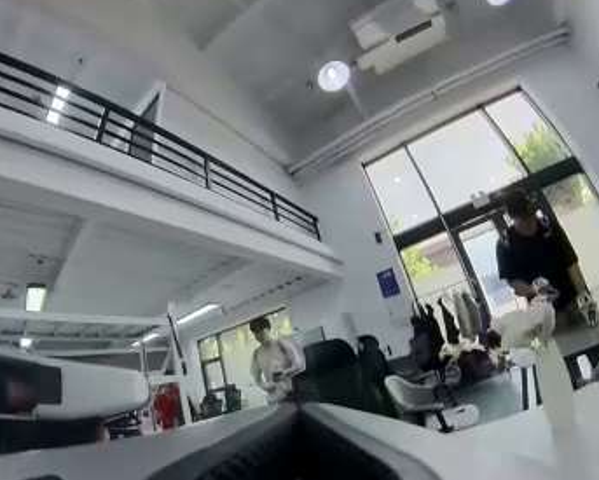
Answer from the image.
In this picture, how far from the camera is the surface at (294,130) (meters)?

5.770 m

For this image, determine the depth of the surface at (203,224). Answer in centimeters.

240.9 cm

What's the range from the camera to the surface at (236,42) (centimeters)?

390.9 cm

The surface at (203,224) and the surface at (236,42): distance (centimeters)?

348.4 cm

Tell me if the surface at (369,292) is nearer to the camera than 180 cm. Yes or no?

No

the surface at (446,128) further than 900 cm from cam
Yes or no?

No

